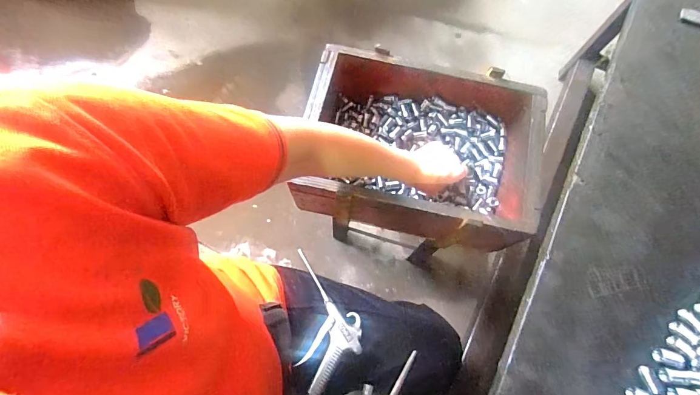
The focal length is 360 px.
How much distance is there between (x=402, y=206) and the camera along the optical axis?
20.28 inches

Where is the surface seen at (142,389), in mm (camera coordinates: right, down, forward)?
(-113, 105, 199)

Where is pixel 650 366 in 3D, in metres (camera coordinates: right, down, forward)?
(0.327, 0.183, 0.396)

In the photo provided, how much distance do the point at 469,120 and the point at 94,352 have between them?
609mm

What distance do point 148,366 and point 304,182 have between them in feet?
1.071

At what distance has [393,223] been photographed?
23.60 inches

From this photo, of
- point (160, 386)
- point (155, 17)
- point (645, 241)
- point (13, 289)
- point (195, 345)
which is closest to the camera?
point (13, 289)

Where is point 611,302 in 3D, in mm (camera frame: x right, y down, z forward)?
(306, 123, 425)

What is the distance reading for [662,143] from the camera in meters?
0.476

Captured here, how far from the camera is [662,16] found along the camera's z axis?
53.9cm

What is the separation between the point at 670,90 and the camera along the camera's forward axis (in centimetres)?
50.4

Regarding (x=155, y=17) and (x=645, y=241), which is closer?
(x=645, y=241)

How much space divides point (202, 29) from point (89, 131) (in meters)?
1.351

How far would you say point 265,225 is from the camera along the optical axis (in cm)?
104.6

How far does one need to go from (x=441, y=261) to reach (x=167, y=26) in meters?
1.258

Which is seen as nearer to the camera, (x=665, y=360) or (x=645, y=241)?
(x=665, y=360)

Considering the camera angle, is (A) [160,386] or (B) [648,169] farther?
(B) [648,169]

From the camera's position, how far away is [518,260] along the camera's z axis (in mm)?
881

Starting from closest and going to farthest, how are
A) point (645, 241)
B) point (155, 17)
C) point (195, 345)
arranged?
1. point (195, 345)
2. point (645, 241)
3. point (155, 17)

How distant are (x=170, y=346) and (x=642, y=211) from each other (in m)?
0.534

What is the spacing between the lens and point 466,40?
4.043 feet

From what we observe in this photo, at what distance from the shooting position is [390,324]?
0.551 m

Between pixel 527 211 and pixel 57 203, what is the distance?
0.525m
